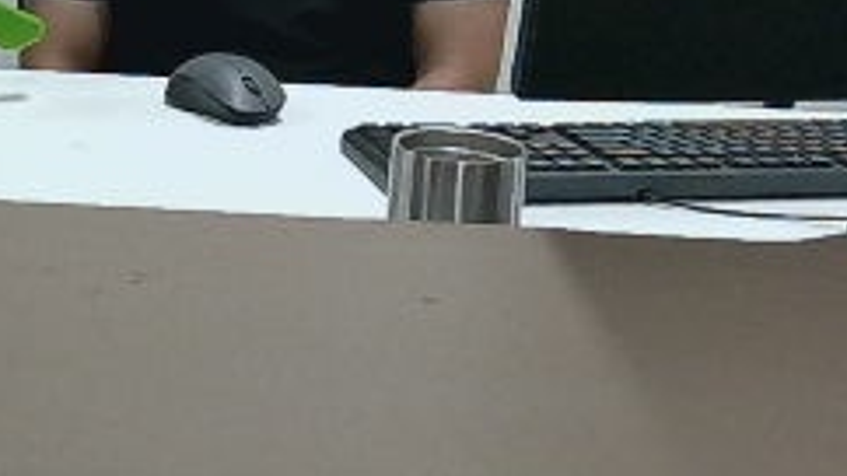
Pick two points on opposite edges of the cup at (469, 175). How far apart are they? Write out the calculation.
True size ≈ 5.6 cm
Endpoints: (386, 175), (523, 175)
Size in pixels = 523 − 386 = 137 px
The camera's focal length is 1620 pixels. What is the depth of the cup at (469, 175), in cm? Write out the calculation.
Distance = focal length × true size ÷ size in pixels = 1620 × 5.6 ÷ 137 = 66.2 cm
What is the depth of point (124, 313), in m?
0.526
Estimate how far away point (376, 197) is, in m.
1.017
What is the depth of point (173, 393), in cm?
46.6
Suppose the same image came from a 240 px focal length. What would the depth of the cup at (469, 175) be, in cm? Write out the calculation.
Distance = focal length × true size ÷ size in pixels = 240 × 5.6 ÷ 137 = 9.8 cm
